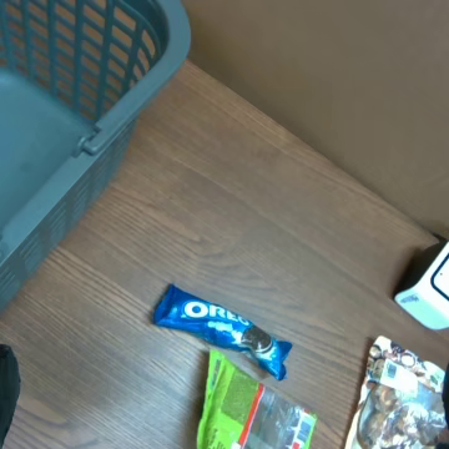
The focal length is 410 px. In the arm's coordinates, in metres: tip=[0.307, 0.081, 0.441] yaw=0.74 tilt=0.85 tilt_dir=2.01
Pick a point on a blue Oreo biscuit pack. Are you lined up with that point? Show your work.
Blue Oreo biscuit pack: at (187, 313)
Where the gripper would land if lowered straight down: (108, 370)
Offset right in the image: about 0.089 m
Offset up in the image: about 0.071 m
Image right, in the arm's axes = (cos(yaw), sin(yaw)) = (cos(0.74), sin(0.74)) = (0.738, 0.674)
Image up, in the arm's axes = (-sin(yaw), cos(yaw)) = (-0.674, 0.738)
Move = offset right * image right + offset up * image up = 0.089 * (0.738, 0.674) + 0.071 * (-0.674, 0.738) = (0.018, 0.112) m
Target = tip + move = (0.307, 0.081) + (0.018, 0.112) = (0.325, 0.193) m
Length of the move = sqrt(0.018^2 + 0.112^2) = 0.113 m
Lined up (within 0.02 m)? 0.113 >= 0.02, so no
